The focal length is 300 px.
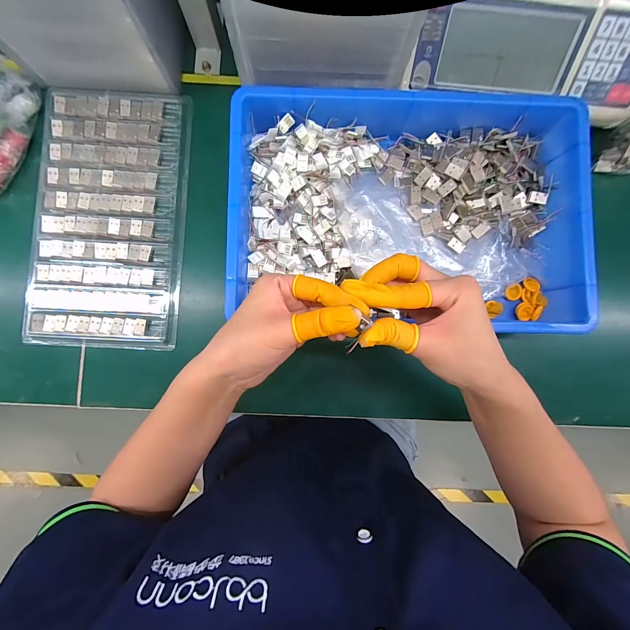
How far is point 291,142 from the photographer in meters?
0.32

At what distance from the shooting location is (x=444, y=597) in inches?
6.92

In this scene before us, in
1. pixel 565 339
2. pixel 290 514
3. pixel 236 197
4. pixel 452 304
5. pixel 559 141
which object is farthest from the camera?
pixel 565 339

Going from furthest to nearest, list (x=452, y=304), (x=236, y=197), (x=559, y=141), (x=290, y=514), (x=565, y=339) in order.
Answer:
(x=565, y=339)
(x=559, y=141)
(x=236, y=197)
(x=290, y=514)
(x=452, y=304)

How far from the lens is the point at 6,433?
1.17 m

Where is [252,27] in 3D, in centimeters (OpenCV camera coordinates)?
(-5.5, -25.0, 25.9)

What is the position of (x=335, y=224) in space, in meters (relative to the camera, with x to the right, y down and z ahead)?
(0.024, -0.103, 0.338)

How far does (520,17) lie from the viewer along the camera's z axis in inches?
11.67

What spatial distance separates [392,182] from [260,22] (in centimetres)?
19.4

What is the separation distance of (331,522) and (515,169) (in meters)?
0.40

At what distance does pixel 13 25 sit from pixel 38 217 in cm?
18.5

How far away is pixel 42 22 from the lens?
0.32 meters

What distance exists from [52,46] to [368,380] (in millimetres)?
520

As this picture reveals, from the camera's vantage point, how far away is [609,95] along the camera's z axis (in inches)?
13.08

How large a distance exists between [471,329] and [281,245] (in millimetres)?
211

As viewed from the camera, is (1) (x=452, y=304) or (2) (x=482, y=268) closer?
(1) (x=452, y=304)

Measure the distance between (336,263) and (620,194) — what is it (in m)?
0.42

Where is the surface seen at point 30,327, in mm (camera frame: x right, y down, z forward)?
(-317, 14, 330)

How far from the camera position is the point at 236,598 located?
0.549 ft

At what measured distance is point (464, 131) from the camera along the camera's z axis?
337mm

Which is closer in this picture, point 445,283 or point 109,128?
point 445,283

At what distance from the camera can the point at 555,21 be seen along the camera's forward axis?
0.983 feet
